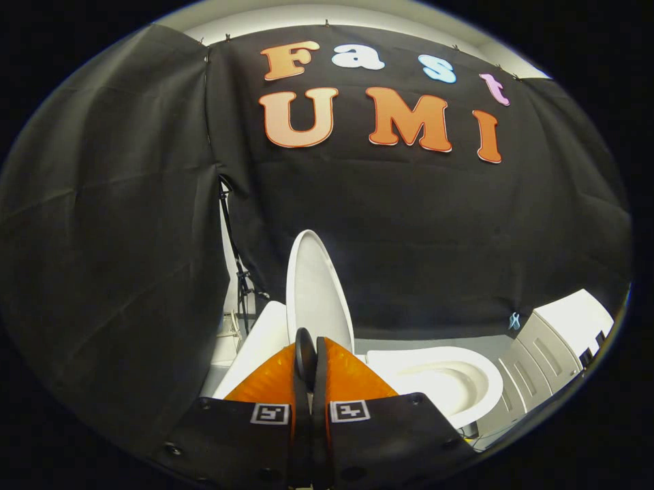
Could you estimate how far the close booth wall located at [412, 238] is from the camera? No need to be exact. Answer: 98 centimetres
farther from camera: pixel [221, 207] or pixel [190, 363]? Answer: pixel [221, 207]
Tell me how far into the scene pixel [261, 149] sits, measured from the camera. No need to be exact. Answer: 90 centimetres
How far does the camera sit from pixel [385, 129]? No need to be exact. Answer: 80 centimetres
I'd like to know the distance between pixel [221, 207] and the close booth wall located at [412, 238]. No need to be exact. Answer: 92 centimetres
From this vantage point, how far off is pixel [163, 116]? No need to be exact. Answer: 50 centimetres
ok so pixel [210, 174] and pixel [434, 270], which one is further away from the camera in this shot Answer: pixel [434, 270]
